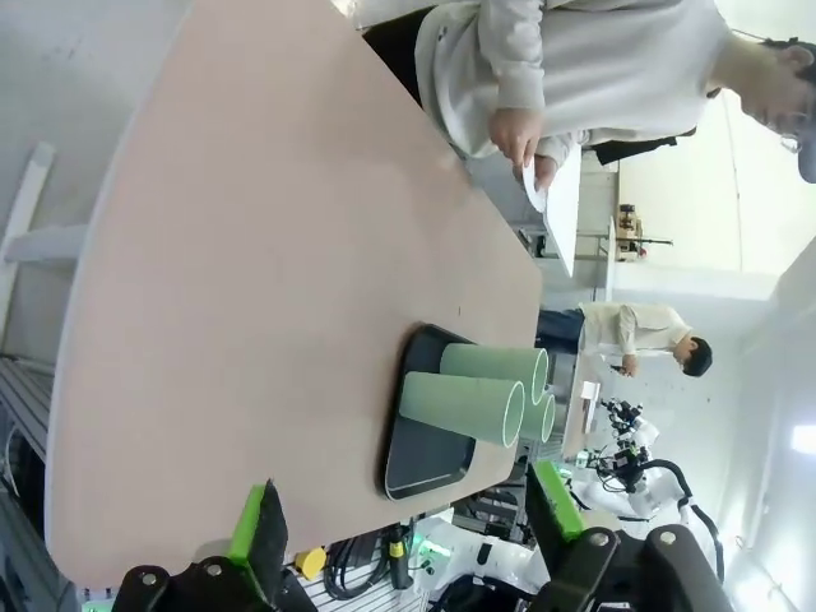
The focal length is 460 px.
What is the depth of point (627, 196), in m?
4.55
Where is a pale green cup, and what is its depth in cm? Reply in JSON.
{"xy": [482, 408], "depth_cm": 55.3}
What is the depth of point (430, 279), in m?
0.68
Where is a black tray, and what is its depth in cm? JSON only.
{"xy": [426, 458], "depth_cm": 72.8}
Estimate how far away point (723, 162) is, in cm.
409.9
